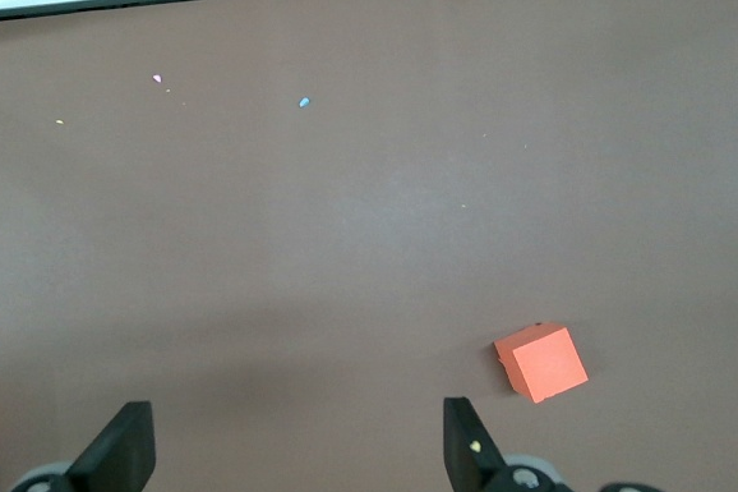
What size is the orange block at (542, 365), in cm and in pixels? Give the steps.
Real span ≈ 7.5 cm
Edge pixels: (526, 327), (555, 394)
Apparent span = √((555 - 526)² + (394 - 327)²) = 73 px
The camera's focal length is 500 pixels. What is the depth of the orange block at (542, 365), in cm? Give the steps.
Depth = focal length × real span / apparent span = 500 × 7.5 / 73 = 51.4 cm
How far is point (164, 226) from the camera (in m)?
0.571
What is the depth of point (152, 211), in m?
0.572
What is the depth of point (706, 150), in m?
0.578
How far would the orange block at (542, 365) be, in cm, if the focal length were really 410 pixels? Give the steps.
Depth = focal length × real span / apparent span = 410 × 7.5 / 73 = 42.1 cm
